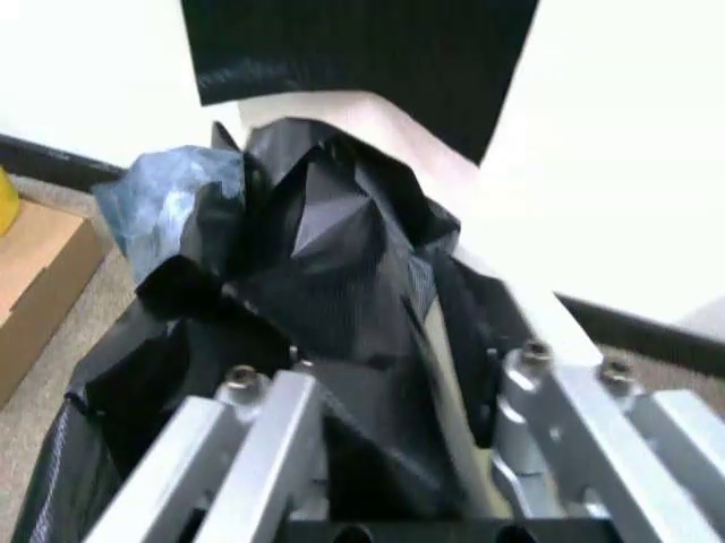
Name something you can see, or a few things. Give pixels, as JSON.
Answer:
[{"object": "garbage bag", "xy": [329, 260]}]

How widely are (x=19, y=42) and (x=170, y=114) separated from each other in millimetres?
212

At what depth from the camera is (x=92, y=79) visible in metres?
0.488

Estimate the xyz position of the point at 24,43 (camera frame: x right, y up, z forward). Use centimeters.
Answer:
(-44.4, 22.9, 48.5)

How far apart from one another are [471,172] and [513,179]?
4.6 cm

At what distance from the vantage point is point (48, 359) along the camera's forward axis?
1.415ft

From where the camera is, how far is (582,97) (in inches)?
13.58

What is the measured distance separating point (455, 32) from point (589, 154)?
17.8 cm

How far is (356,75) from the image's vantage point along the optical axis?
36.3 cm

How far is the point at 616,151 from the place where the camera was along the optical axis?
1.192 ft

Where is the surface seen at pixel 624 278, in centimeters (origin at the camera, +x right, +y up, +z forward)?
(32.7, -0.5, 44.4)

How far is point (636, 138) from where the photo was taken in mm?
352

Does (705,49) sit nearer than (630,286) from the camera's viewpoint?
Yes

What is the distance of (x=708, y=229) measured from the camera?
0.382m

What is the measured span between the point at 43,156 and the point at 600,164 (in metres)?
0.775

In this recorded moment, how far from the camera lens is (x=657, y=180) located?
14.52 inches
